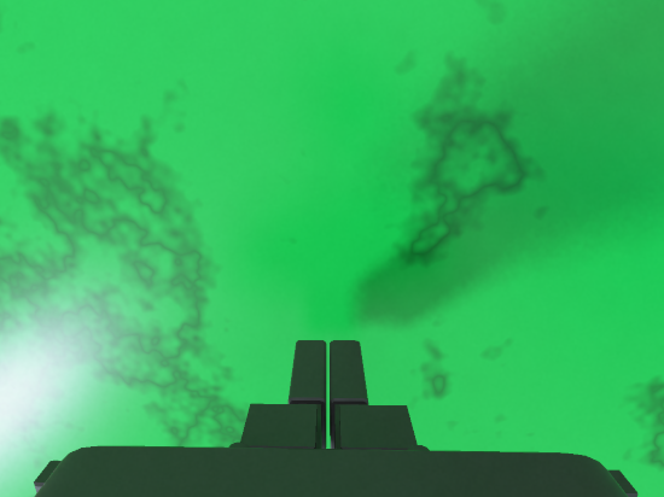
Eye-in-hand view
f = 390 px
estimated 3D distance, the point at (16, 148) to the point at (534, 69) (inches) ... 6.3
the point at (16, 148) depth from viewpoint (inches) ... 4.7
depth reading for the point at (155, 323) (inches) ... 5.6
